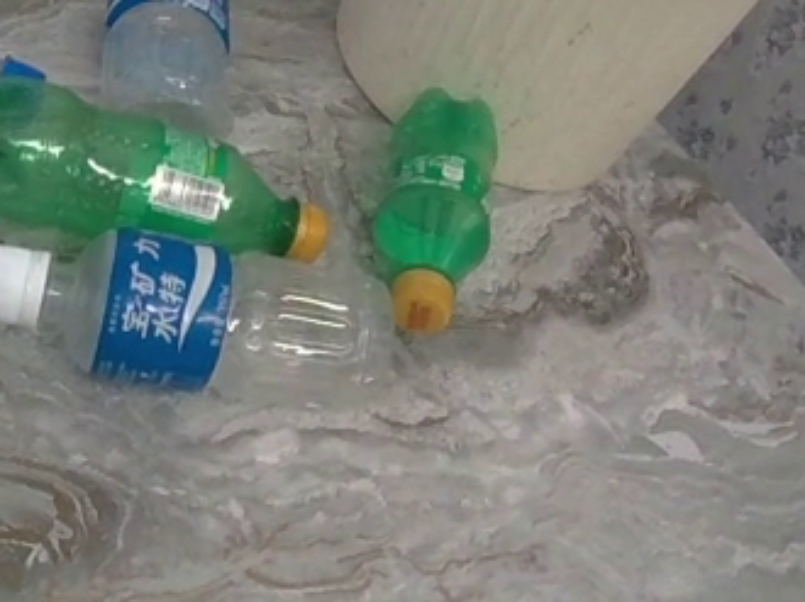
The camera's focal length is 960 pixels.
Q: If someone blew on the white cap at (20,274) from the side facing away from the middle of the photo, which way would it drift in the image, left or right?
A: right
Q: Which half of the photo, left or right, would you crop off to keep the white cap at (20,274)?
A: right
